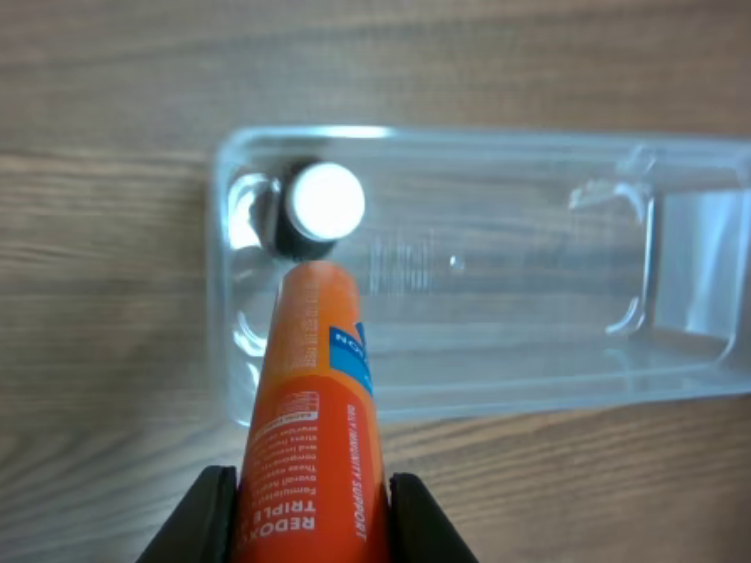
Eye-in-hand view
> Does a 1 cm opening suffice to grasp the white cap across its width?
no
